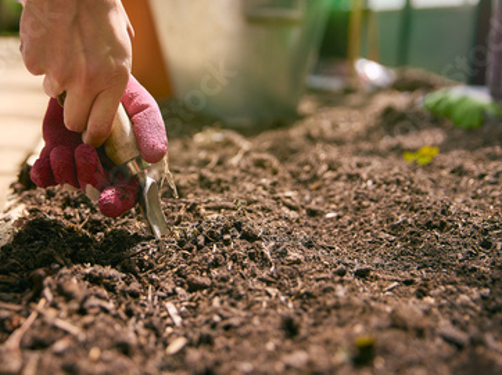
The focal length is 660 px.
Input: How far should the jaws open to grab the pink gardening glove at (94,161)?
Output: 111 mm
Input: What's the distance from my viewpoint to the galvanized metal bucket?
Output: It's roughly 1113 mm from the lens.
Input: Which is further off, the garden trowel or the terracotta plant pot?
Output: the terracotta plant pot
